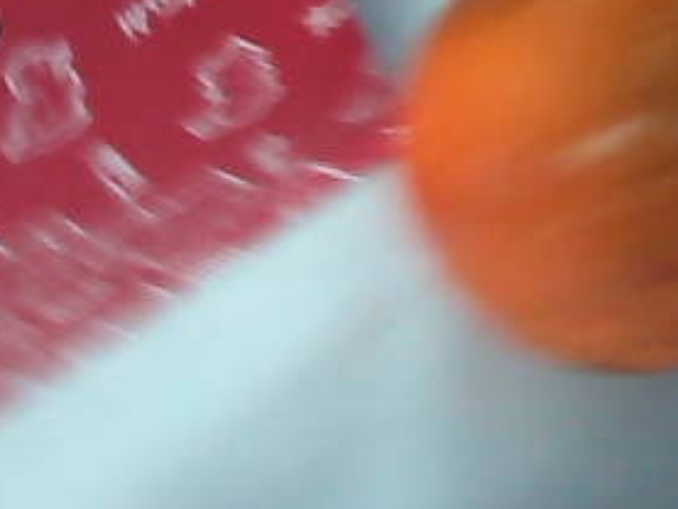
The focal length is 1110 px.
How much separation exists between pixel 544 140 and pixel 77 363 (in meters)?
0.129

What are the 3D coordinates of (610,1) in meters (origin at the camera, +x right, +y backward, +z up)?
(0.038, -0.157, 0.035)

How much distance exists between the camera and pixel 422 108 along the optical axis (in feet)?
0.570

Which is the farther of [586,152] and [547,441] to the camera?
[547,441]

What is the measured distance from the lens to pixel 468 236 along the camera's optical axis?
0.169 m

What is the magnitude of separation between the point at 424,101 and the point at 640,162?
3.6cm

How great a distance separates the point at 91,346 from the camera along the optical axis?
0.244 meters

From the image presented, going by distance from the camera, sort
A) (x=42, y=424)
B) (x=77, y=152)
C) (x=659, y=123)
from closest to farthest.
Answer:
(x=659, y=123), (x=77, y=152), (x=42, y=424)

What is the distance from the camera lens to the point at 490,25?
6.49 inches

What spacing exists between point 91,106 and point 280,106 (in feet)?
0.125

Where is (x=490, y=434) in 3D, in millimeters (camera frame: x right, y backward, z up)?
(29, -214, -35)

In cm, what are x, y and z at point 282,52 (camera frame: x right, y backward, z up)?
(-1.0, -20.1, 3.6)

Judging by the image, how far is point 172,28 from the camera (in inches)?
7.25

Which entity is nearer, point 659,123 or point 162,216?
point 659,123

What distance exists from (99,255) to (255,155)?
0.037 metres

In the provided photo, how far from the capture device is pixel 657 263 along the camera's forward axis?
6.26 inches

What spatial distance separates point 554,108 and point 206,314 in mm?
108

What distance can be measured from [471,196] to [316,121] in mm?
62

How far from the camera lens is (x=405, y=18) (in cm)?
25.4

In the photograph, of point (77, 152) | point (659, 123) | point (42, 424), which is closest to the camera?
point (659, 123)

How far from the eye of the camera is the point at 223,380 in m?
0.233

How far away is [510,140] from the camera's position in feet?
0.524

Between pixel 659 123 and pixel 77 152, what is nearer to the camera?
pixel 659 123
